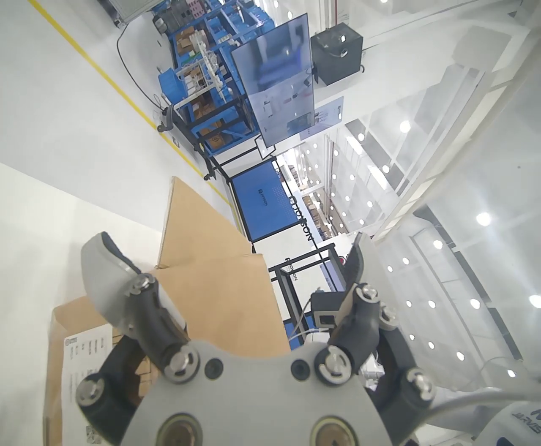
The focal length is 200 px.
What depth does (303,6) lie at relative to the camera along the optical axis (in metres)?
3.450

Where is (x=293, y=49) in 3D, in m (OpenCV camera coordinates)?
(0.360, -1.837, 2.006)

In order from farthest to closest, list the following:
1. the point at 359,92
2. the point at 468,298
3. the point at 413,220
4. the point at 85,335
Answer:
the point at 413,220
the point at 468,298
the point at 359,92
the point at 85,335

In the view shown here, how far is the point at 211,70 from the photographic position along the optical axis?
2591mm

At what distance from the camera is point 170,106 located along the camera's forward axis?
7.640ft

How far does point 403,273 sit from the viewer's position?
17.967 feet

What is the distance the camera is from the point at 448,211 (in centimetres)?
405.4

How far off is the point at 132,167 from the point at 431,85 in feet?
15.517

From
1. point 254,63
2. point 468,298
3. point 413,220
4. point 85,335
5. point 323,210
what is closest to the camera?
point 85,335

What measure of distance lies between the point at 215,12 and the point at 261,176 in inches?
133.43

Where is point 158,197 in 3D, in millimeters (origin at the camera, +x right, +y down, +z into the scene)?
(-839, -249, 1682)

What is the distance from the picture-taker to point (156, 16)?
11.316 ft

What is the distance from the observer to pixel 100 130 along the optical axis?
4.370 feet

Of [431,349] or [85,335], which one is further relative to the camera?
[431,349]

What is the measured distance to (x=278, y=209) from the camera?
3.555 meters

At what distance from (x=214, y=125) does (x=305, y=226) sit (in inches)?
82.94

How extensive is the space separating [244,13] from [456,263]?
6604 mm

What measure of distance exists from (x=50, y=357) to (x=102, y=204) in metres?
1.177

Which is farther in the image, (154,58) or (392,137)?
(392,137)

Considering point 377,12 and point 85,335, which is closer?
point 85,335

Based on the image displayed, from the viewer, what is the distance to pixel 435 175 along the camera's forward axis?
4080 mm

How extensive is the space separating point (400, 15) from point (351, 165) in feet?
10.179

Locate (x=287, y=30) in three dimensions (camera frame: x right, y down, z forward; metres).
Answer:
(0.283, -1.916, 1.870)
